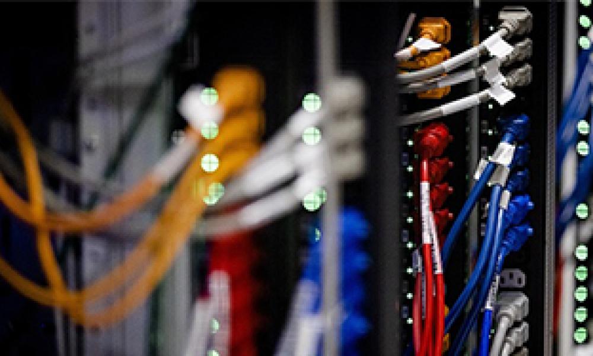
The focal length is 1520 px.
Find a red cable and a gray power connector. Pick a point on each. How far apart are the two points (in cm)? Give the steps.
Red cable: at (417, 313), depth ≈ 149.2 cm
Gray power connector: at (516, 20), depth ≈ 156.1 cm
Gap across the image ≈ 31.4 cm
Depth gap = 156.1 - 149.2 = 6.9 cm
Straight-line distance = √(gap across the image² + depth gap²) = √(31.4² + 6.9²) = 32.1 cm
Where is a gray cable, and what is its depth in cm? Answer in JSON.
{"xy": [446, 109], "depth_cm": 149.8}
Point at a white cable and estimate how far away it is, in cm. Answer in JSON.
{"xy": [281, 198], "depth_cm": 106.5}
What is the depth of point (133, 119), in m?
1.071
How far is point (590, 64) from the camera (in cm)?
165.3
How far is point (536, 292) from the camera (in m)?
1.626
